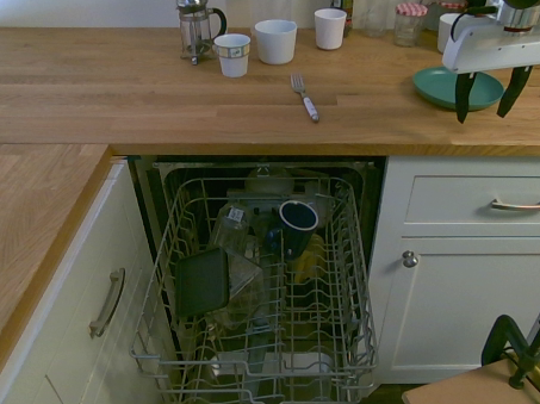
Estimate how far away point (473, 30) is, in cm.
70.0
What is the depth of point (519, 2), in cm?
57.9
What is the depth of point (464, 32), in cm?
70.1
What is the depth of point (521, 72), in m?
0.780
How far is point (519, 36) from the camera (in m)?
0.731
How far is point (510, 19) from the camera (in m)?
0.690
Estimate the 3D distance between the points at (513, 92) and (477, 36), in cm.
15.2
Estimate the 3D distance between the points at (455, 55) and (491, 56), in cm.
6.5
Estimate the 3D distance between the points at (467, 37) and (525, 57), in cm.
12.3
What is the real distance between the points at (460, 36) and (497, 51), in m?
0.076
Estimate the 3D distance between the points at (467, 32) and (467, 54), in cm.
3.5
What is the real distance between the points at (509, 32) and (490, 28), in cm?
3.2
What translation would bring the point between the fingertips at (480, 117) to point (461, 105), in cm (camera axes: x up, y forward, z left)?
1.4, -3.7, 4.7
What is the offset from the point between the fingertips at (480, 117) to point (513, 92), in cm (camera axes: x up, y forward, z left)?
3.8, -2.7, -4.3
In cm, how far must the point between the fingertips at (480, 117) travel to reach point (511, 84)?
7.2
